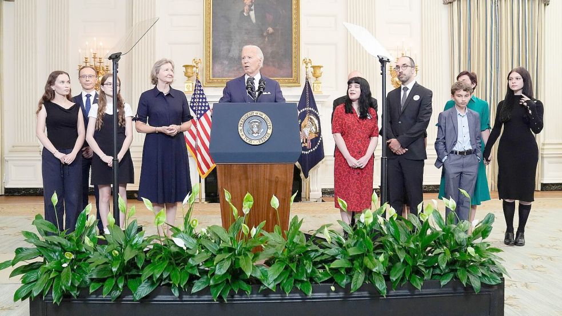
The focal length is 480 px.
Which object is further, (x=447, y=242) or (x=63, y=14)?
(x=63, y=14)

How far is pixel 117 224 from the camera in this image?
3.05m

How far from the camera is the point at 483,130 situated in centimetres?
445

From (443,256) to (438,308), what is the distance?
0.25m

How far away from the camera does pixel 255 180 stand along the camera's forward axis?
2807mm

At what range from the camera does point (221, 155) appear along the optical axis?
275 centimetres

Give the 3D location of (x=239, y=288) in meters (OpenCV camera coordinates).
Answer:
(-0.19, 0.60, 2.19)

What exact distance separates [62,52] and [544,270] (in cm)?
780

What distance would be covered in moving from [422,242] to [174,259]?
1.20 m

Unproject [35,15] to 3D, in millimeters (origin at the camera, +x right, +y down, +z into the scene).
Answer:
(-4215, -2451, 8188)

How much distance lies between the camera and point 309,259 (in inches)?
89.6

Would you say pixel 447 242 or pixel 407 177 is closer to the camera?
pixel 447 242

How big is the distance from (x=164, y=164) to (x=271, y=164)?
1.49m

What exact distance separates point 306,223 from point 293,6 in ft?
14.0

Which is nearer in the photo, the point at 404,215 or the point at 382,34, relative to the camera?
the point at 404,215

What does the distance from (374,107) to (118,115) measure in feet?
7.61

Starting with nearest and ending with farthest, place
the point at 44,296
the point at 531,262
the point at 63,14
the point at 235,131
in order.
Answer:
the point at 44,296 → the point at 235,131 → the point at 531,262 → the point at 63,14

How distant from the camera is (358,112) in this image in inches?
163

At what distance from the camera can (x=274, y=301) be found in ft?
7.13

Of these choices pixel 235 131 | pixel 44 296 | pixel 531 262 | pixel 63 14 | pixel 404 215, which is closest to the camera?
pixel 44 296

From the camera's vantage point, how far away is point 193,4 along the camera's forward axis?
823 centimetres

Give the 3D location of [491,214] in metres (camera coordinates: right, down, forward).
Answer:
(1.08, 0.29, 2.45)

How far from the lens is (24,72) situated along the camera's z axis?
8.17m
